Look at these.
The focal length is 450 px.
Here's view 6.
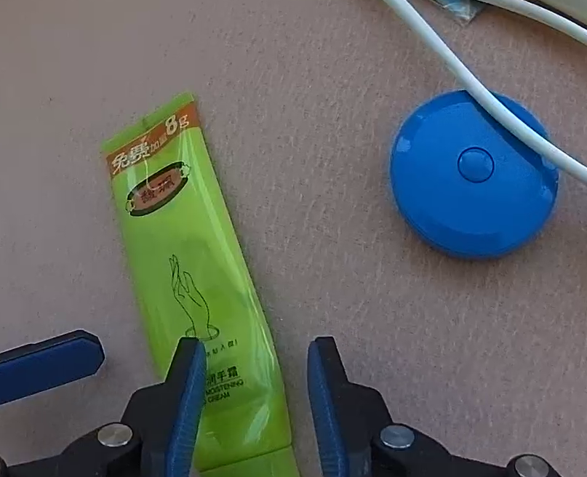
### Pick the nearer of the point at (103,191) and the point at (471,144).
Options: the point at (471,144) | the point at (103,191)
the point at (471,144)

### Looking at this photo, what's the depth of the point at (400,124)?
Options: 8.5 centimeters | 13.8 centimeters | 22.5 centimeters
13.8 centimeters

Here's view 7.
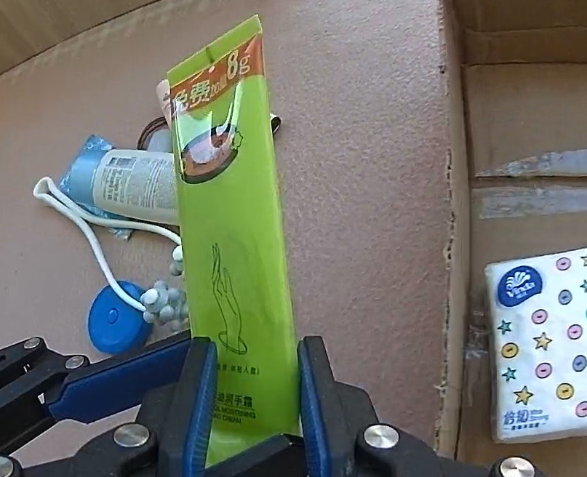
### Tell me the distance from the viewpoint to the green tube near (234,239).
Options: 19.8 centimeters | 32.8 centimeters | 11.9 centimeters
11.9 centimeters

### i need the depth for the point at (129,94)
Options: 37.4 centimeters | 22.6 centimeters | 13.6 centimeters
37.4 centimeters

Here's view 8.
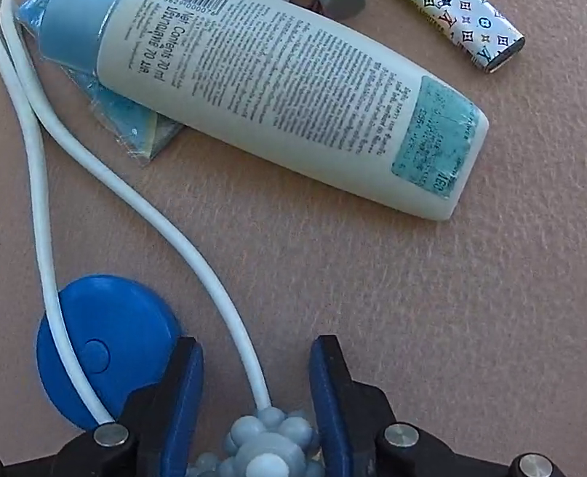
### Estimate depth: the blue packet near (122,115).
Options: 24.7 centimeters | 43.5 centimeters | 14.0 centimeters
14.0 centimeters

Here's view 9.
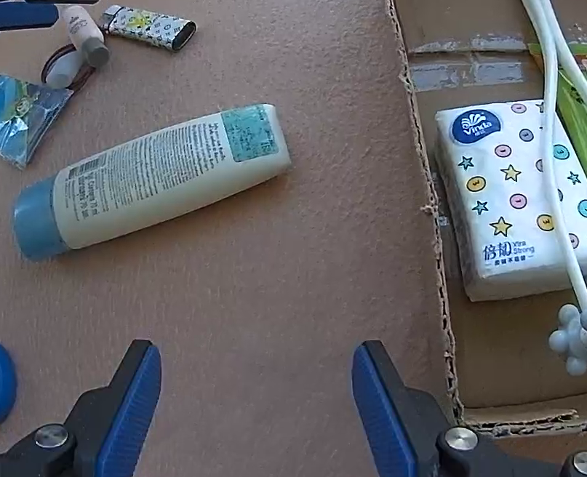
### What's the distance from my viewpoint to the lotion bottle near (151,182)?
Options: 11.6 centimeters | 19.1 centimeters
19.1 centimeters

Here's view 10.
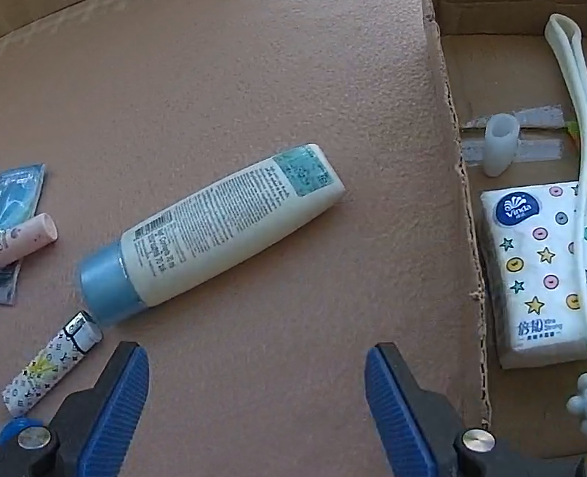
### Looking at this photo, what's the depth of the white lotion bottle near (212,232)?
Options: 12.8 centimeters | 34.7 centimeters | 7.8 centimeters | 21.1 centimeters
21.1 centimeters

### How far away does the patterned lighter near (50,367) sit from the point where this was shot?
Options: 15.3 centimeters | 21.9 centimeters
21.9 centimeters

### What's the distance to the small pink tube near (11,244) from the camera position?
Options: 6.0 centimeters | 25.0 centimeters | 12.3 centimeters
25.0 centimeters

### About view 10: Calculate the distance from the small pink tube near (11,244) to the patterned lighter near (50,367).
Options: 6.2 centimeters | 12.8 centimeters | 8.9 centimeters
8.9 centimeters

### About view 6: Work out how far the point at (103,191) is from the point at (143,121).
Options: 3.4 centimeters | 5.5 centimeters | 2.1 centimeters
3.4 centimeters

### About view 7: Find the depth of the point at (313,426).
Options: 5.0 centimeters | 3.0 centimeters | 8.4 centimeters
8.4 centimeters

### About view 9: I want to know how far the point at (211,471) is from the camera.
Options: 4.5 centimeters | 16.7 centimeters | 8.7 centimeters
16.7 centimeters

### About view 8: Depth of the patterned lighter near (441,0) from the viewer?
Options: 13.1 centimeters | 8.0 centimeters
13.1 centimeters

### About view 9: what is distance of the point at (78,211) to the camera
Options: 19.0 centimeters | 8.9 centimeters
19.0 centimeters

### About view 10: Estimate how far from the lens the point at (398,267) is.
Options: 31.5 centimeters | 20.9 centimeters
20.9 centimeters

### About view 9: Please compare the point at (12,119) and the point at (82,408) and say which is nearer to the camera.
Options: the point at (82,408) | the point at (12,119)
the point at (82,408)

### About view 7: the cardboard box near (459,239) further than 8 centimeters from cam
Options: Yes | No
Yes

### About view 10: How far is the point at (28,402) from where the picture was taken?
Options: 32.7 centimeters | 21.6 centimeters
21.6 centimeters

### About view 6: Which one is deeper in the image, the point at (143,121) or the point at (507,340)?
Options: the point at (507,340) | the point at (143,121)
the point at (143,121)

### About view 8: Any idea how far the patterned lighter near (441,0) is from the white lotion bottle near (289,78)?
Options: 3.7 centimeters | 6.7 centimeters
6.7 centimeters

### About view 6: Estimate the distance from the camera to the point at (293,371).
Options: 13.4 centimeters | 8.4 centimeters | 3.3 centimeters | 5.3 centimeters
13.4 centimeters

